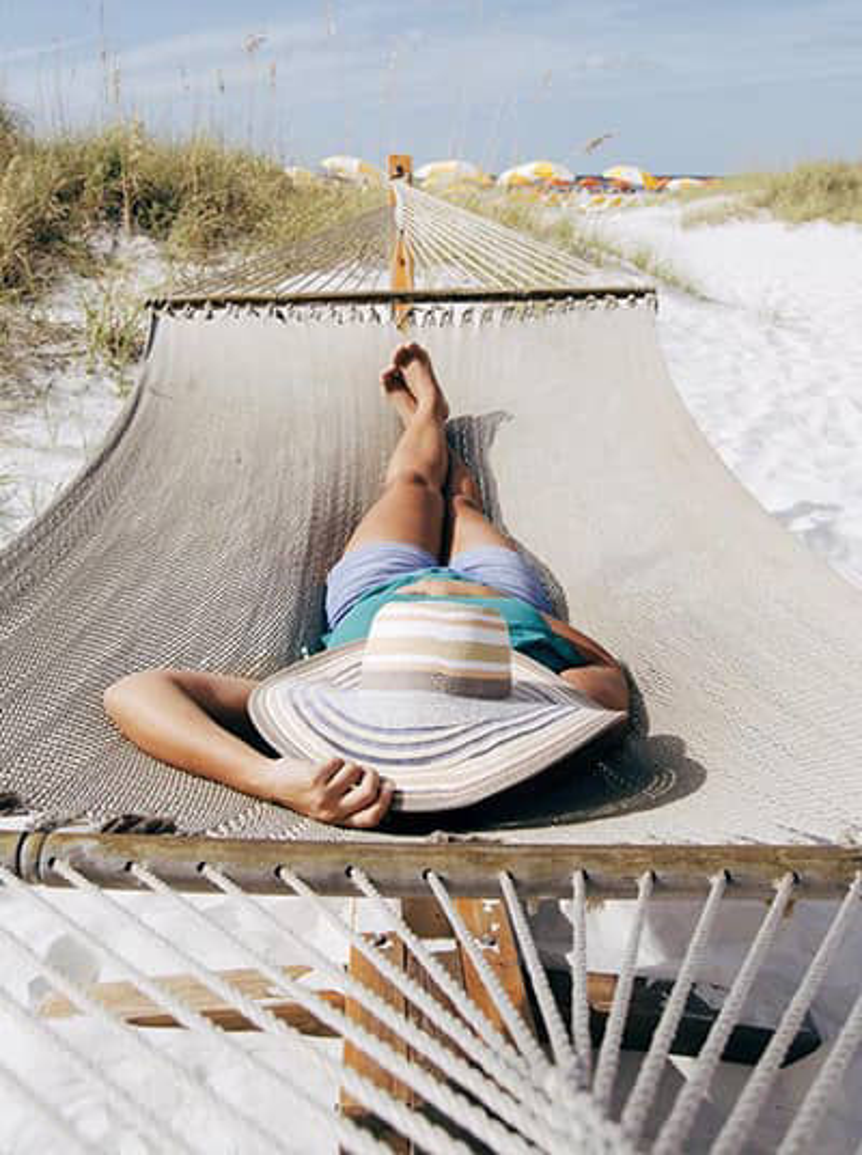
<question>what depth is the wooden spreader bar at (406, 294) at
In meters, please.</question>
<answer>4.062</answer>
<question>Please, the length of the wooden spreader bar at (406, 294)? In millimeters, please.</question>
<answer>1380</answer>
